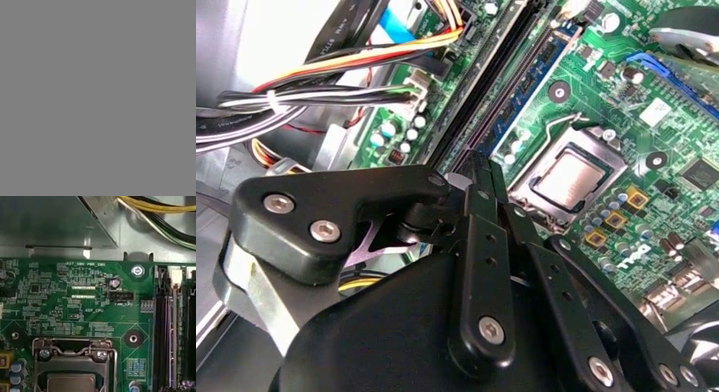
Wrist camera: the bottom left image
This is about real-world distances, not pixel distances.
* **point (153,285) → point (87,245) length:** 4.8 cm
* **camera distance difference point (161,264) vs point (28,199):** 10.2 cm
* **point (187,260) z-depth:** 20.2 cm
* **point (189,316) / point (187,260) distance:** 4.0 cm
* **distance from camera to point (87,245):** 19.6 cm
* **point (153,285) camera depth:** 19.1 cm
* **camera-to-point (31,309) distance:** 21.1 cm
